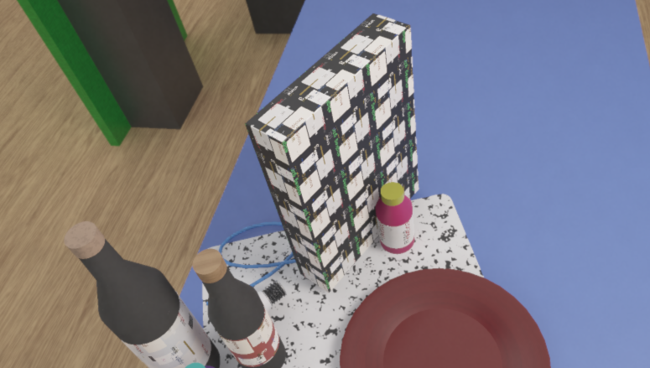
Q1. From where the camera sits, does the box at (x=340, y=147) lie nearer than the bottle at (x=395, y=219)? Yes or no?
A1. Yes

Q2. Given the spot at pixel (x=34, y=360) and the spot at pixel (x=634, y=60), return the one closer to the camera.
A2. spot at pixel (x=634, y=60)

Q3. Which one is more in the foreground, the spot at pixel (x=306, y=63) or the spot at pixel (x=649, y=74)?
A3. spot at pixel (x=649, y=74)

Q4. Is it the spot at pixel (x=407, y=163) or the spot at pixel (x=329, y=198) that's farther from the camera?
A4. spot at pixel (x=407, y=163)

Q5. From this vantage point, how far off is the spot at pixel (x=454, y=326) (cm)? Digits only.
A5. 70.7

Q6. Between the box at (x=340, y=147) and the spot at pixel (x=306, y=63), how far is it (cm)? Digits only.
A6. 52.6

